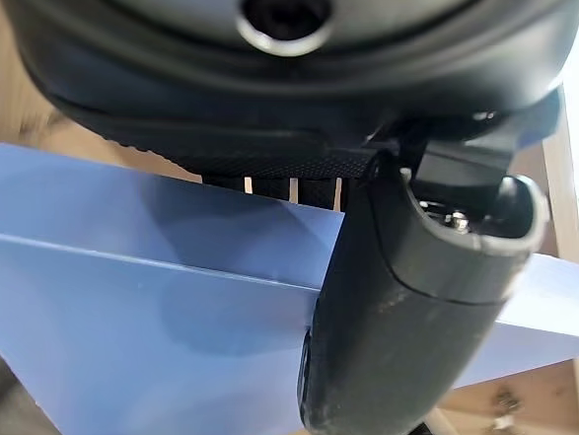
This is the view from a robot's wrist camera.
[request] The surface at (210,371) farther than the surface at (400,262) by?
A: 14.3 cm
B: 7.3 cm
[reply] B
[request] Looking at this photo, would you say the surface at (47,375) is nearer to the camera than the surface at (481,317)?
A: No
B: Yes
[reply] A
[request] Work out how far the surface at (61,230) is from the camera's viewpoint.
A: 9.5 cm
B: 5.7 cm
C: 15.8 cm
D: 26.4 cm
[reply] A
